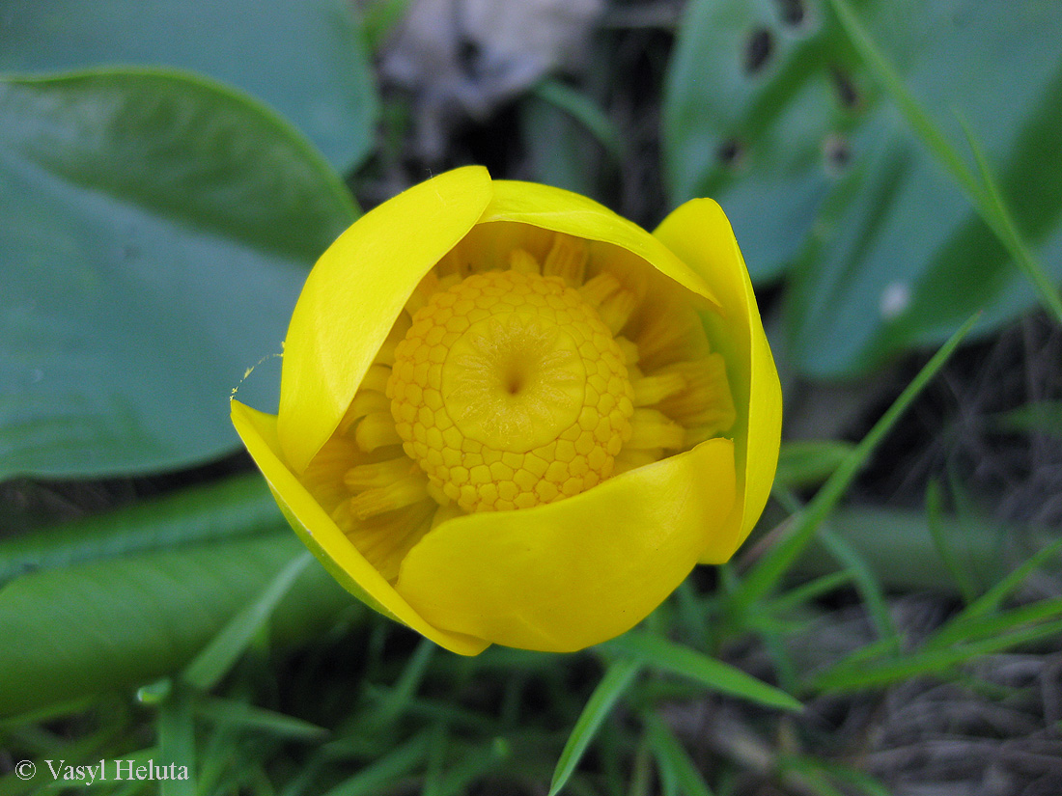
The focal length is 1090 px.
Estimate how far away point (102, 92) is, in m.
0.111
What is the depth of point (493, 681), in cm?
13.0
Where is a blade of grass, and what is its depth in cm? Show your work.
Location: (836, 487)
Edges: (739, 613), (978, 314)
Apparent size = √((978 − 739)² + (613 − 314)²) = 383 px
Actual size ≈ 3.7 cm
Distance from the camera = focal length × actual size / apparent size = 1090 × 3.7 / 383 = 10.5 cm
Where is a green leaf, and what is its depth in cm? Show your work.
Location: (700, 669)
Edges: (615, 639), (802, 707)
Apparent size = √((802 − 615)² + (707 − 639)²) = 199 px
Actual size ≈ 1.8 cm
Distance from the camera = focal length × actual size / apparent size = 1090 × 1.8 / 199 = 9.9 cm
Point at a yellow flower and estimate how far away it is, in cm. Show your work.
Location: (520, 413)
Edges: (244, 443), (775, 379)
Apparent size = √((775 − 244)² + (443 − 379)²) = 535 px
Actual size ≈ 4.5 cm
Distance from the camera = focal length × actual size / apparent size = 1090 × 4.5 / 535 = 9.2 cm
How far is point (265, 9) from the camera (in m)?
0.133
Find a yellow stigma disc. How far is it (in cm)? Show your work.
Location: (510, 392)
Edges: (421, 309), (603, 479)
Apparent size = √((603 − 421)² + (479 − 309)²) = 249 px
Actual size ≈ 2.2 cm
Distance from the camera = focal length × actual size / apparent size = 1090 × 2.2 / 249 = 9.6 cm
